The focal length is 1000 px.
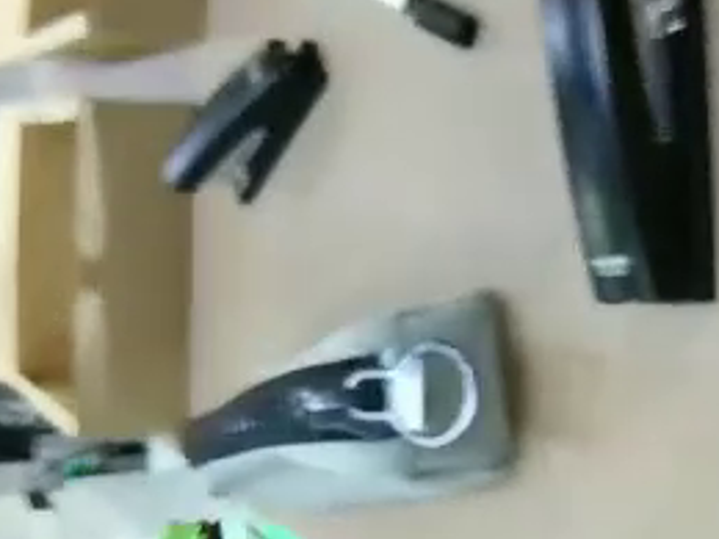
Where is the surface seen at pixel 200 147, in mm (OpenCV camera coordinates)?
(-94, -71, 583)

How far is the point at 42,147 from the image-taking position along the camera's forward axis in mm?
822

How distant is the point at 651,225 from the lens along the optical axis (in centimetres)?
32.9

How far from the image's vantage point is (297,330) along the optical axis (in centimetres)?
58.9

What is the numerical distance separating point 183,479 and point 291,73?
0.603m

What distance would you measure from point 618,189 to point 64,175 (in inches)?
24.26

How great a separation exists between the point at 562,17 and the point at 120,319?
45.7cm

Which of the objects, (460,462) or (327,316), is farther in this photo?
(327,316)

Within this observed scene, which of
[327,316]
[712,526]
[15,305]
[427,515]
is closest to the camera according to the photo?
[712,526]

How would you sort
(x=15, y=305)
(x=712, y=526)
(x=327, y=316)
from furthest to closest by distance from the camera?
(x=15, y=305) → (x=327, y=316) → (x=712, y=526)

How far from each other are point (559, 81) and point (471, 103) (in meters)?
0.130

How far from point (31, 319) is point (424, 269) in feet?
1.568

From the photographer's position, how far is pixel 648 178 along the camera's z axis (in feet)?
1.074

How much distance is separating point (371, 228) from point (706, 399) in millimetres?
225

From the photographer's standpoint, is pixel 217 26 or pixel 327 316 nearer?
pixel 327 316

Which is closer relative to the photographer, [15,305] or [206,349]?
[206,349]

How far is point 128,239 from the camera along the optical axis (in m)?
0.686

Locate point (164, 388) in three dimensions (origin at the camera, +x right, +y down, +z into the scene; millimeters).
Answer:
(-143, 86, 722)

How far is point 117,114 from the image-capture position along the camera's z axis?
668 mm

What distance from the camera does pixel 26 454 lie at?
96.30 inches

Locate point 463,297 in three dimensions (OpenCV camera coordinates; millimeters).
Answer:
(47, 13, 459)

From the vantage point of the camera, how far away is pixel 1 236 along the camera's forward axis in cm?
87.1

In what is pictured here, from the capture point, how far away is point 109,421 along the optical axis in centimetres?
70.1
